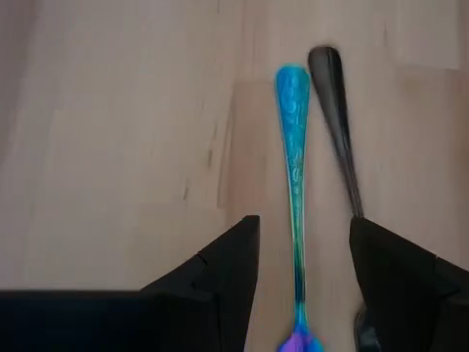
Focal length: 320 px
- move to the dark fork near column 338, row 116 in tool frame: right 2.0 cm, up 2.8 cm, forward 7.6 cm
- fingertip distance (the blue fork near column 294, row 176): 5.7 cm
